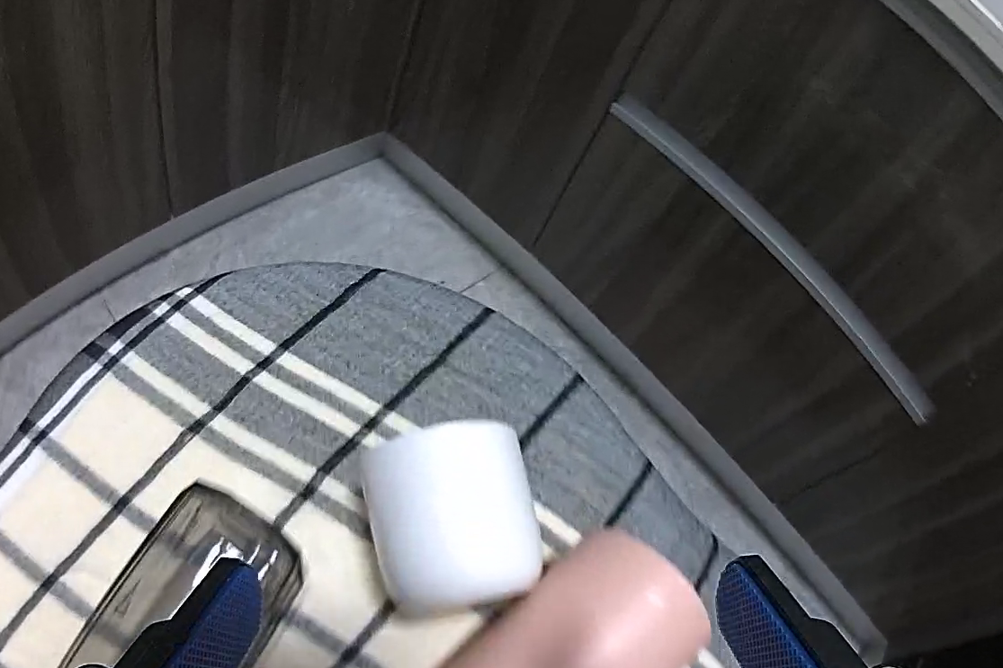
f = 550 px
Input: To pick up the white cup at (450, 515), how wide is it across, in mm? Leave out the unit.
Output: 62
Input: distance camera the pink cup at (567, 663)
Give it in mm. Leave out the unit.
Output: 175
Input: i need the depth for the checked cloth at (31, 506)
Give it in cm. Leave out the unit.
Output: 18.6
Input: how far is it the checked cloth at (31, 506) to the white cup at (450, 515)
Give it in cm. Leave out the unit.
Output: 19.6
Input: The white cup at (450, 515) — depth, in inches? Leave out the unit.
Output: 7.4
